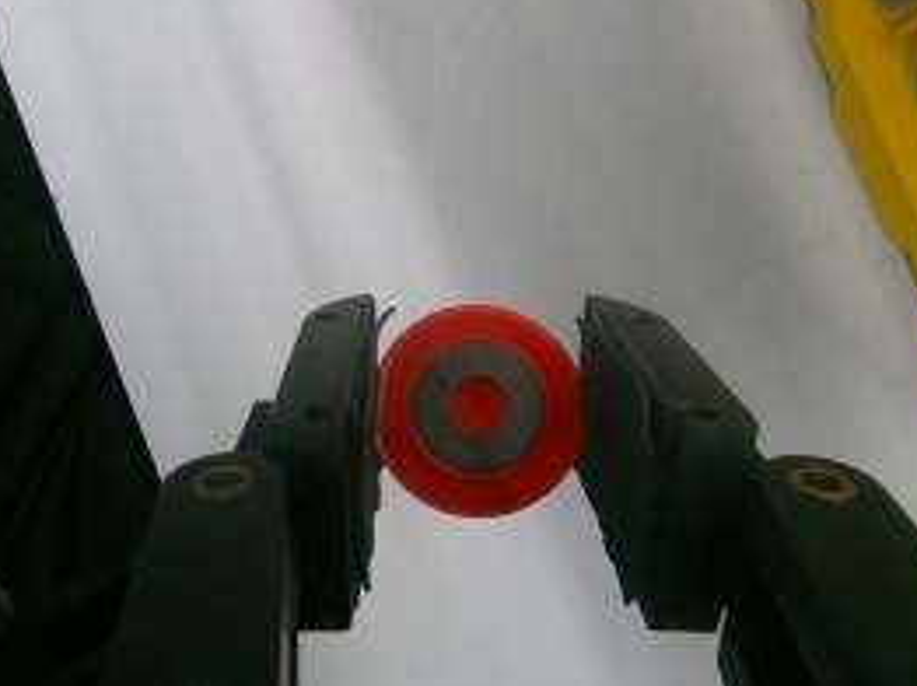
Give your best guess for how wide the red disc @ <467, 491> is. A rough figure will do. -> Maybe 1in.
